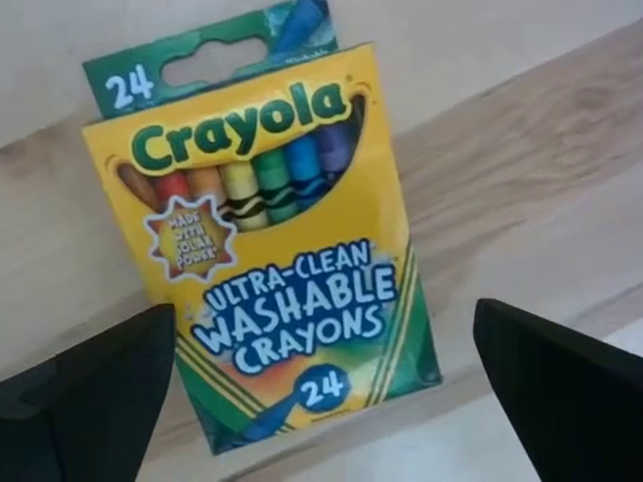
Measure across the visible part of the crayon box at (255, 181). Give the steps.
True size ≈ 11.7 cm
Opposite edges: (209, 27), (328, 418)
Size in the image = √((328 − 209)² + (418 − 27)²) = 409 px
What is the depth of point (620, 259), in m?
0.164
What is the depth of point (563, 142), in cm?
14.9
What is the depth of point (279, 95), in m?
0.100
